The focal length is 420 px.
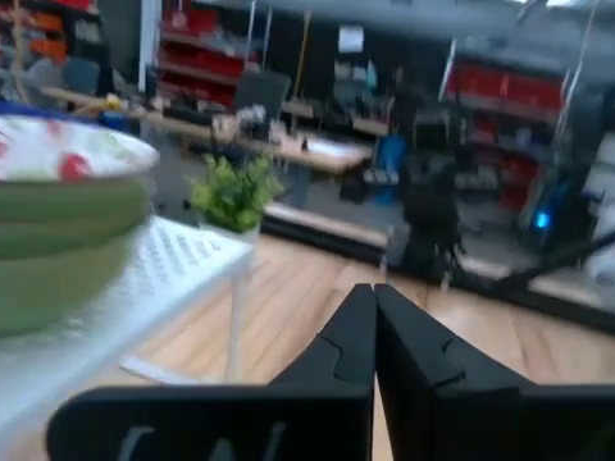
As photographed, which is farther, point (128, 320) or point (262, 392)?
point (128, 320)

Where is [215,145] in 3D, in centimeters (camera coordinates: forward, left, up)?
(215.7, 46.2, 43.3)

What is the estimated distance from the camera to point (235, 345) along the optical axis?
0.362m

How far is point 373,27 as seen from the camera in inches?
140.39

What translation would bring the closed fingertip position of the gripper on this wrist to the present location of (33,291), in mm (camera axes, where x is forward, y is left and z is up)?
(58, 123, -3)

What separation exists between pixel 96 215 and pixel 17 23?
10.752 feet

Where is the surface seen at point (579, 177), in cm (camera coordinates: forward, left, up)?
(320.7, -221.8, 43.3)

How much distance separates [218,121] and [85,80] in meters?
0.844

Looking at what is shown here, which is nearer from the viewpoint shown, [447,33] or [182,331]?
[182,331]

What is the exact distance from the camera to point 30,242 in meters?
0.154

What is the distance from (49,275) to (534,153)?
3.836 metres

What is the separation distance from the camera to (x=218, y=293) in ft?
1.832

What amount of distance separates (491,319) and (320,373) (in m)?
0.628

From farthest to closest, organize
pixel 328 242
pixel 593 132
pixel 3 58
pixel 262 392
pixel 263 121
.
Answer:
1. pixel 593 132
2. pixel 3 58
3. pixel 263 121
4. pixel 328 242
5. pixel 262 392

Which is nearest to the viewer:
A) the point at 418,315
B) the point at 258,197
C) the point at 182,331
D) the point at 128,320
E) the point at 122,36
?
the point at 418,315

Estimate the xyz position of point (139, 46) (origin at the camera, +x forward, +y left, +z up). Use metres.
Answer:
(3.766, 1.477, 1.620)

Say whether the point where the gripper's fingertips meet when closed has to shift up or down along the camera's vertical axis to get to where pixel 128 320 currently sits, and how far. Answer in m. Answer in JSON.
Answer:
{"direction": "down", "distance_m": 0.027}

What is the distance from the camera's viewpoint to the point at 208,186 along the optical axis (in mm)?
577

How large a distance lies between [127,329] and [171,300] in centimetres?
3.5

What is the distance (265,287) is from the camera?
0.595 m

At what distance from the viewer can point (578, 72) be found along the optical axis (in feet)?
10.142

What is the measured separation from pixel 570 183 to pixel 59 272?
384.5 centimetres

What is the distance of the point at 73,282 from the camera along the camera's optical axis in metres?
0.174

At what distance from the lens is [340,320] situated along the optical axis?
0.082 meters

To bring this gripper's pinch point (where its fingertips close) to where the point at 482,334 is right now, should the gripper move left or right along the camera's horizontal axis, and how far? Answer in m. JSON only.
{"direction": "right", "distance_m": 0.229}

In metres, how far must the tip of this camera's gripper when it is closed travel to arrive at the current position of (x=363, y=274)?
0.591

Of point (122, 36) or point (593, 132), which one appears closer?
point (593, 132)
